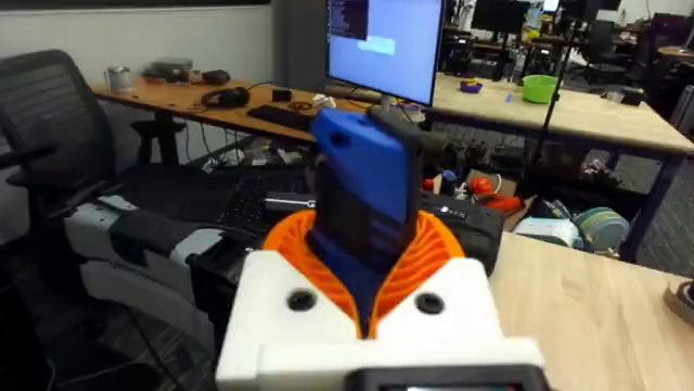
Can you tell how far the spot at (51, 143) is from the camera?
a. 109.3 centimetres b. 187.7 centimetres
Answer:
a.
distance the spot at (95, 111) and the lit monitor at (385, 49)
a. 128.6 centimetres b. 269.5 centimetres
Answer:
a.
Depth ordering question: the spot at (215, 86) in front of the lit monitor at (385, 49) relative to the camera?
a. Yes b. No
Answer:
b.
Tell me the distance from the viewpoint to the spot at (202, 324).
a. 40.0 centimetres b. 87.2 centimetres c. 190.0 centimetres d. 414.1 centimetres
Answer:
a.
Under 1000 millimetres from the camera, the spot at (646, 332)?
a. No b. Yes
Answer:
b.
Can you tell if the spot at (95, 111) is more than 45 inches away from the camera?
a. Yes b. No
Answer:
a.
